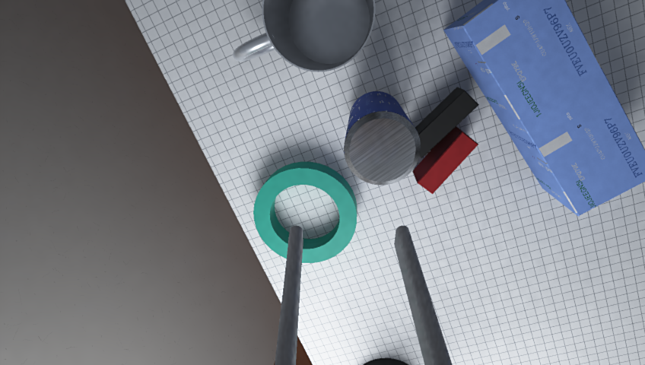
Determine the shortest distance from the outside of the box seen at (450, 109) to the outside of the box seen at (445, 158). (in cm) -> 0.5 cm
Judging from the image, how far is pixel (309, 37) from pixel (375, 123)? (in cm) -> 15.5 cm
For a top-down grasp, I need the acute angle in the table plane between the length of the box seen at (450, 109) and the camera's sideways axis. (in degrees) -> 48 degrees
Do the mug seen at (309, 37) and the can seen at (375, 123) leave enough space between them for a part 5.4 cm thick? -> no
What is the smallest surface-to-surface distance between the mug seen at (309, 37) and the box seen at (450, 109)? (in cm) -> 9.3 cm
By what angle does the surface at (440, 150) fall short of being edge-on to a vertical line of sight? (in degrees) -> 1 degree
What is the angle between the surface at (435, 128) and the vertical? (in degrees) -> 90 degrees
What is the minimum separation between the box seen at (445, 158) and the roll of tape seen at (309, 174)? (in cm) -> 6.7 cm
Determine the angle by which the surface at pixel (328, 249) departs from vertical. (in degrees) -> 90 degrees
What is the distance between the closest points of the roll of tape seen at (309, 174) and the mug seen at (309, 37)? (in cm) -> 10.1 cm
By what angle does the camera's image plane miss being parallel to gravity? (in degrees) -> 69 degrees
